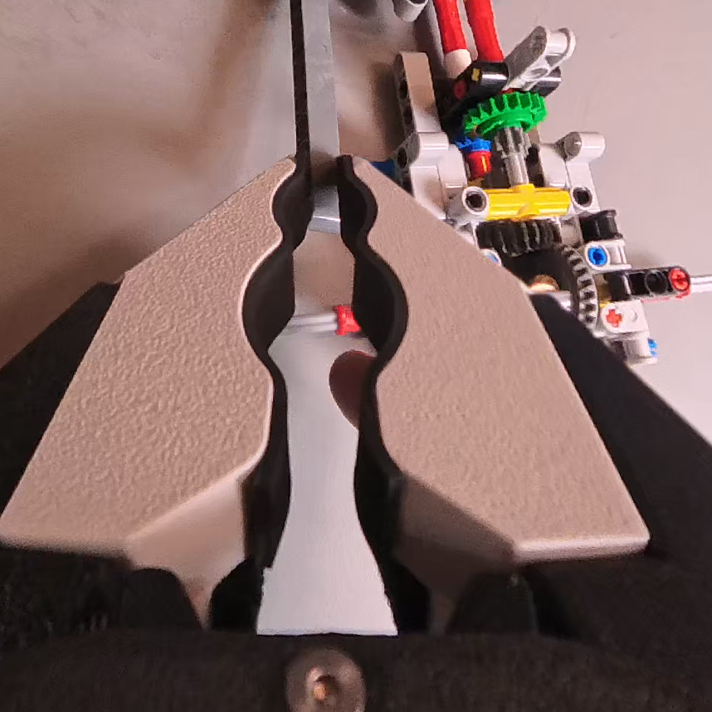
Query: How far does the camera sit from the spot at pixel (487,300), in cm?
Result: Approx. 9.5cm.
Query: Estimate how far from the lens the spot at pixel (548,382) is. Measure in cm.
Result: Approx. 8.4cm.
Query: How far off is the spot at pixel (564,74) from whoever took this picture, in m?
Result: Approx. 0.209m.
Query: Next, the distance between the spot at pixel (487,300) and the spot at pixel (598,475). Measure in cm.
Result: Approx. 2.9cm.
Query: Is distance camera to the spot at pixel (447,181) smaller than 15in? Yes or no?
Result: Yes.
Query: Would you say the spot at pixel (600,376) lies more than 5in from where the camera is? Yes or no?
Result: No.
